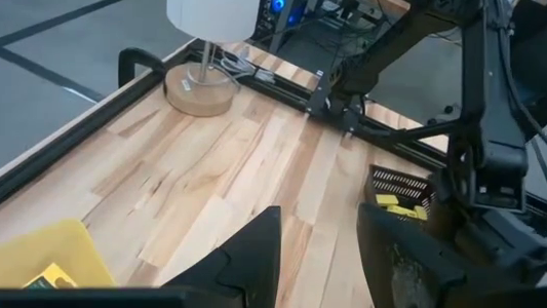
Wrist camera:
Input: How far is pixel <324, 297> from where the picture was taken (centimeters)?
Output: The camera is 48 cm from pixel <324, 297>.
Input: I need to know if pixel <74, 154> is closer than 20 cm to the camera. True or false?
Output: false
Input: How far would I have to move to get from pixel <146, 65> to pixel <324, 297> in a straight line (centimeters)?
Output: roughly 57 cm
